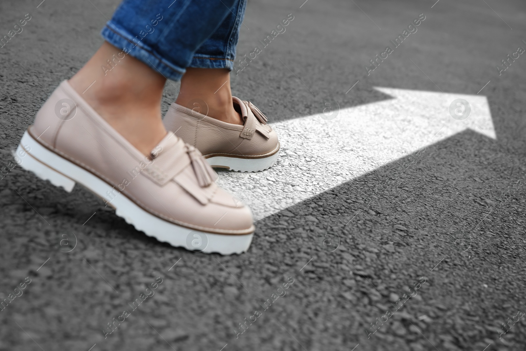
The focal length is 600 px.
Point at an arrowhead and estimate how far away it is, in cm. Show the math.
Pixel: (442, 110)
Endpoints: (374, 87), (492, 122)
Size in the image = √((492 - 374)² + (122 - 87)²) = 123 px
Real size ≈ 26.5 cm
Distance from the camera = focal length × real size / size in the image = 600 × 26.5 / 123 = 129.3 cm
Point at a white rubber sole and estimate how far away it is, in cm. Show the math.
Pixel: (121, 203)
Endpoints: (18, 150), (243, 251)
Size in the image = √((243 - 18)² + (251 - 150)²) = 247 px
Real size ≈ 24.2 cm
Distance from the camera = focal length × real size / size in the image = 600 × 24.2 / 247 = 58.8 cm
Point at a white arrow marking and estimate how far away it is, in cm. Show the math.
Pixel: (352, 144)
Endpoints: (226, 189), (484, 96)
Size in the image = √((484 - 226)² + (189 - 96)²) = 274 px
Real size ≈ 45.2 cm
Distance from the camera = focal length × real size / size in the image = 600 × 45.2 / 274 = 99.0 cm
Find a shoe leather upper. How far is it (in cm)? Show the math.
Pixel: (138, 172)
Endpoints: (39, 111), (252, 229)
Size in the image = √((252 - 39)² + (229 - 111)²) = 244 px
Real size ≈ 23.7 cm
Distance from the camera = focal length × real size / size in the image = 600 × 23.7 / 244 = 58.3 cm
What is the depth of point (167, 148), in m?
0.586
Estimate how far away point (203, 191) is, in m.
0.592
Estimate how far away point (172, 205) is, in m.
0.580
